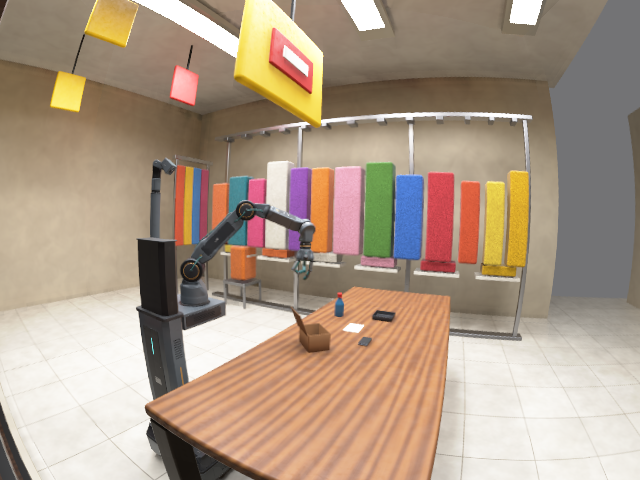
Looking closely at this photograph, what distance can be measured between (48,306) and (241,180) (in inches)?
150.23

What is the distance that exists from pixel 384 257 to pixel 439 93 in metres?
2.934

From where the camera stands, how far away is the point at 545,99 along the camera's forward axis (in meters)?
3.470

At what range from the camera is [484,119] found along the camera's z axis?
3.152m

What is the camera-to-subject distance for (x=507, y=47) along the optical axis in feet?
9.467

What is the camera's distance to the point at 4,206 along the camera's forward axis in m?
2.650

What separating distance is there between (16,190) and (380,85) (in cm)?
622.7

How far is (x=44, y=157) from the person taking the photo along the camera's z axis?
3206mm

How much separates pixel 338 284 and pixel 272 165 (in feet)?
7.636

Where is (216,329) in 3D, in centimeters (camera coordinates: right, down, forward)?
(-129.3, 111.8, 347.8)

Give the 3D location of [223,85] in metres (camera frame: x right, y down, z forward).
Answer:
(-1.785, -2.858, 4.842)

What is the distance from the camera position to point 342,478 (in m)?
0.574

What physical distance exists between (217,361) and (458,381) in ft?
7.486

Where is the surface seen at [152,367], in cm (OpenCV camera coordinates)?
(-79.0, 60.2, 117.3)

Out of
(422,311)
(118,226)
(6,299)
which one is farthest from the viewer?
(118,226)

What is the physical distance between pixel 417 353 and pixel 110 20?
3279 mm

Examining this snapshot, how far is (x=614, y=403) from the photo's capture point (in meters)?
1.365

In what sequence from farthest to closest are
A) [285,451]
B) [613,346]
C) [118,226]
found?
[118,226]
[613,346]
[285,451]

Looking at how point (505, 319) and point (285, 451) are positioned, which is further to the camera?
point (505, 319)

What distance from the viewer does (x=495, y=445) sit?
1395 mm

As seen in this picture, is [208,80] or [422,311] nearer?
[422,311]

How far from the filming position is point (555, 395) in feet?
5.806

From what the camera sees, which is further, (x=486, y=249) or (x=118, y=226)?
(x=118, y=226)
